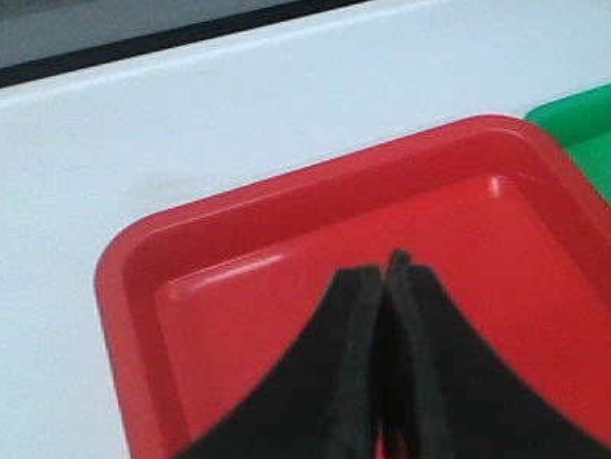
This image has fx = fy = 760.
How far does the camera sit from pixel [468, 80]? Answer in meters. 0.511m or so.
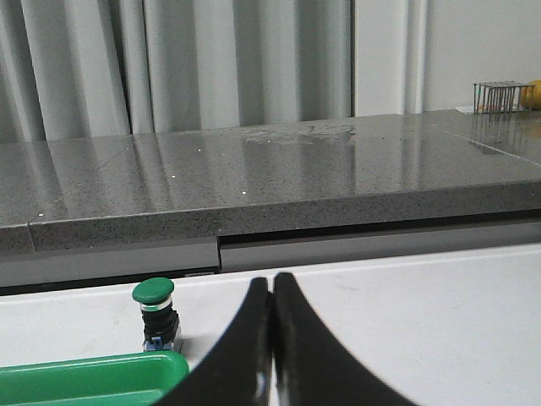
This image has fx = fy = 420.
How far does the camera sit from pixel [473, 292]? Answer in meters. 0.490m or so.
